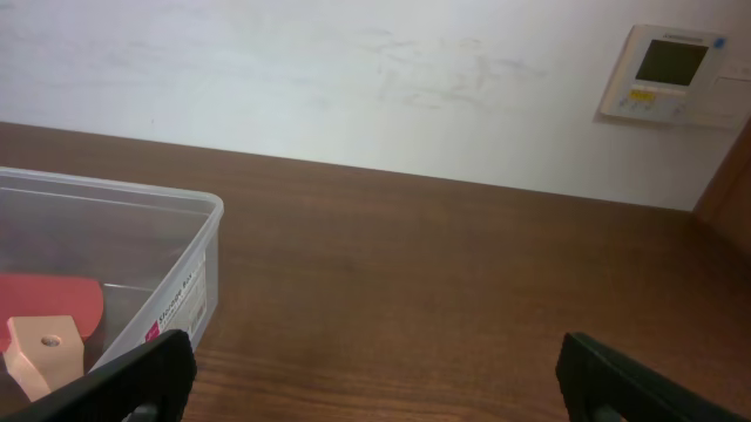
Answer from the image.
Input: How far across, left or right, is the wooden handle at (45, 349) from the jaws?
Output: Left 0.203 metres
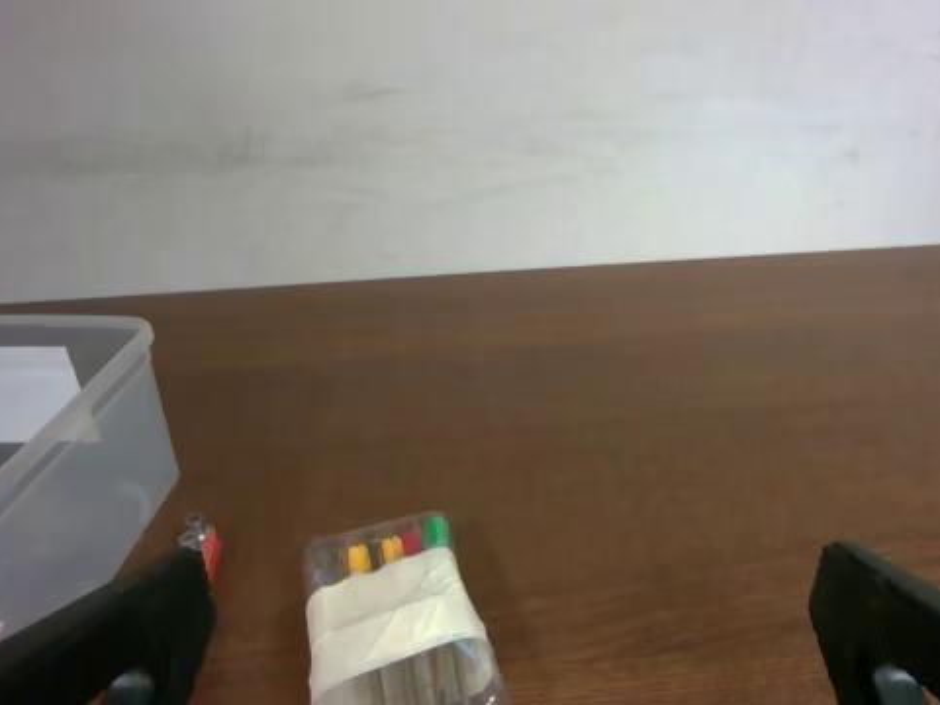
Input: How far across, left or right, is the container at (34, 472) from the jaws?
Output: Left 0.188 metres
